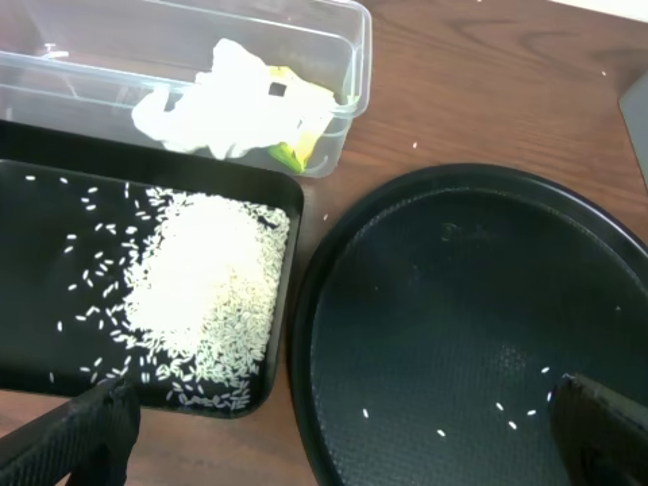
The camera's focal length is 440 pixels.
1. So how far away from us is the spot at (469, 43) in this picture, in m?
0.521 metres
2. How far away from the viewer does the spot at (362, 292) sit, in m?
0.355 metres
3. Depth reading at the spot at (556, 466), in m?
0.312 metres
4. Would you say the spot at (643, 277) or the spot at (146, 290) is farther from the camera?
the spot at (643, 277)
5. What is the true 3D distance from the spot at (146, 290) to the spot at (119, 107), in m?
0.140 metres
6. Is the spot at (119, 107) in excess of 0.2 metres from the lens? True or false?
true
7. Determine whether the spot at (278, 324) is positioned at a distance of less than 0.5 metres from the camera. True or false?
true
